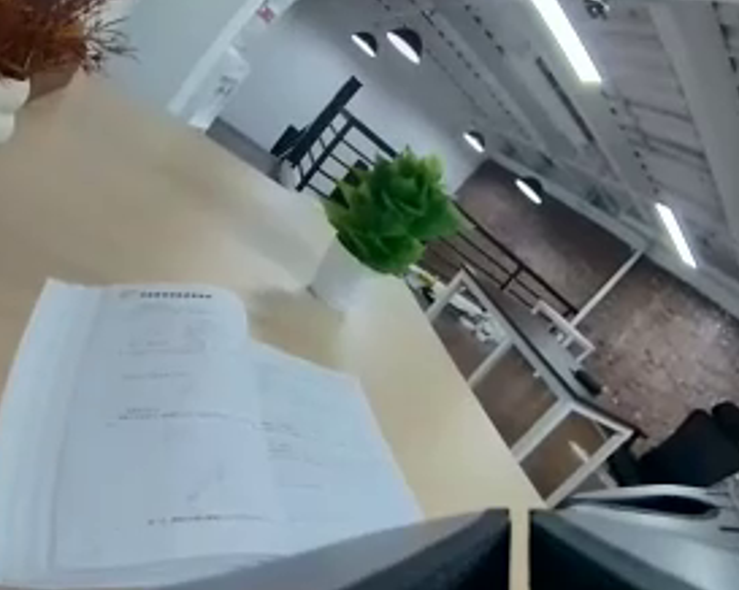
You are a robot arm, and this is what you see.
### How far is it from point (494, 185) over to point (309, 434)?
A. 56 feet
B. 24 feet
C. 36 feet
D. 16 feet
D

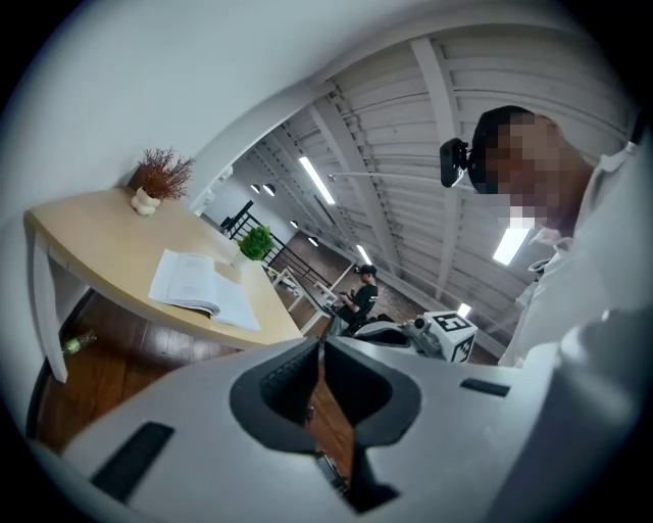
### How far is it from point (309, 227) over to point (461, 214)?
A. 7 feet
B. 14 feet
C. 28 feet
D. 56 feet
B

